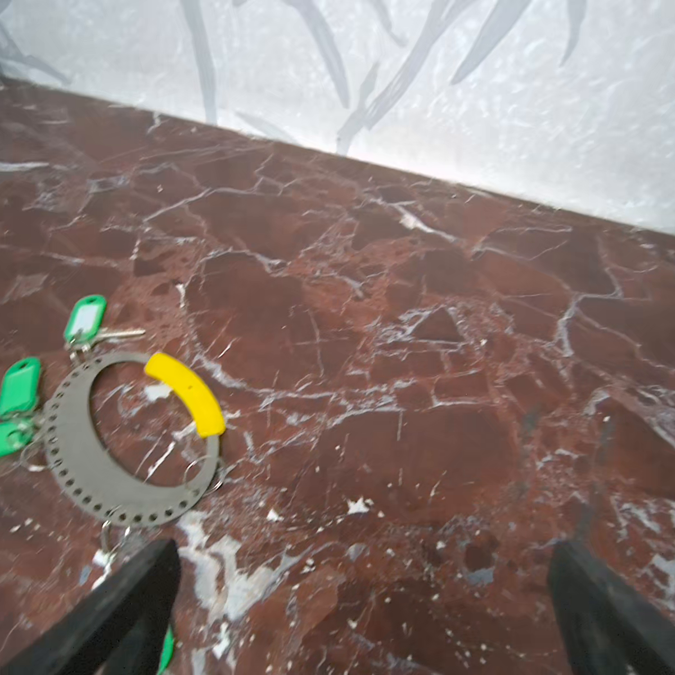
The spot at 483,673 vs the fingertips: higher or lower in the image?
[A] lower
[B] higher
A
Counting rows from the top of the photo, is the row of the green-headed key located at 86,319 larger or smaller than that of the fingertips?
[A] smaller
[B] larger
A
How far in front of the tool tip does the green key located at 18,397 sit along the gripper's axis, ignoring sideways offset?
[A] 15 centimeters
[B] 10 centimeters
A
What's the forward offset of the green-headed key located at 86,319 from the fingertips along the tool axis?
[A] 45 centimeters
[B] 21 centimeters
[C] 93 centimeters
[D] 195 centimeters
B
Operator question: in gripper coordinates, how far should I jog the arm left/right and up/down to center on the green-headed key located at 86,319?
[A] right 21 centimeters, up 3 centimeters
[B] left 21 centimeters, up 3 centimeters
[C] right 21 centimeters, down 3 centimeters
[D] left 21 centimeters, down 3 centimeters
D
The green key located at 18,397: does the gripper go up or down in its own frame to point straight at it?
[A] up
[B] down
B
